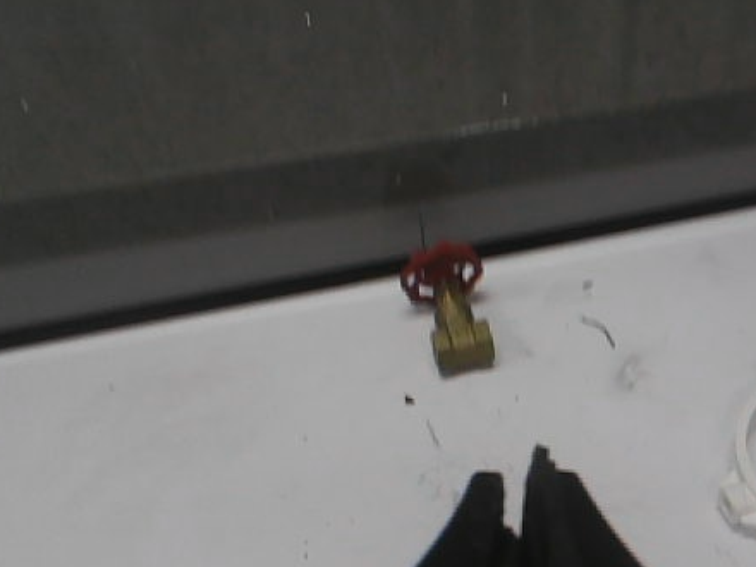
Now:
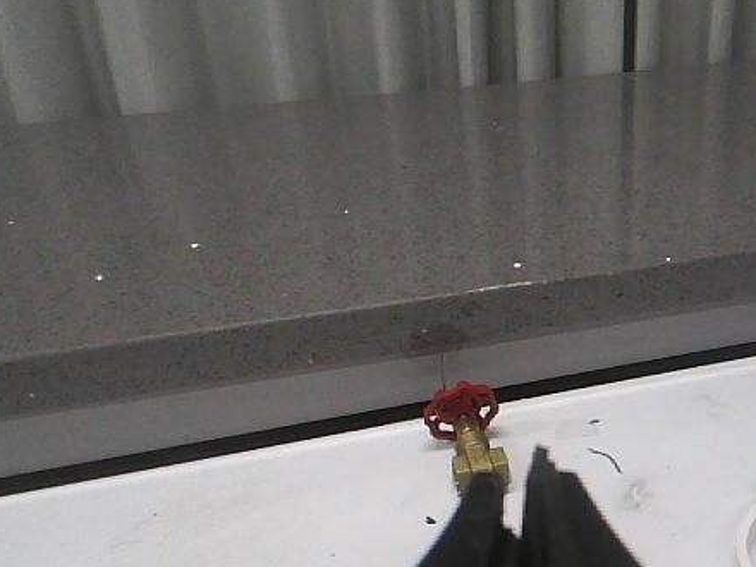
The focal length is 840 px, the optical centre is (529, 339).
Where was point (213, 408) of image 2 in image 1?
[166, 263]
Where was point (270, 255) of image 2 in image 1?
[220, 78]
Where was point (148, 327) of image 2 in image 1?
[81, 174]
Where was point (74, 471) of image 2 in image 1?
[20, 329]
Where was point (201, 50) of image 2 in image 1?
out of view
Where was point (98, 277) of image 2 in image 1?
[25, 105]
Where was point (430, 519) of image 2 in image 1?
[409, 399]
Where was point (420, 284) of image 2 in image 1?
[393, 123]
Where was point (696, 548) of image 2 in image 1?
[692, 434]
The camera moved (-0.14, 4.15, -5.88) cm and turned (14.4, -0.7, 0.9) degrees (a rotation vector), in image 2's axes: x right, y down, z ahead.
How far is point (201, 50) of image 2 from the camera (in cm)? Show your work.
In image 1: out of view, so can't triangulate
Depth ≈ 109.0 cm
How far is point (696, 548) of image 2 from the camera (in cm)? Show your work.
In image 1: (692, 434)
Lens distortion: small
With the camera's turn undone = (692, 434) rotated by (-14.4, 0.7, -0.9) degrees = (717, 657)
Disparity in y = 657 - 548 = 109 px
Pixels from centre = 657 - 339 = 318 px
Depth = (focal length × move down - pixels from centre × move ahead) / disparity = (840 × 4.15 - 318 × (-5.88)) / 109 = (3486 - (-1869.84)) / 109 = 5355.84 / 109 = 49.1 cm
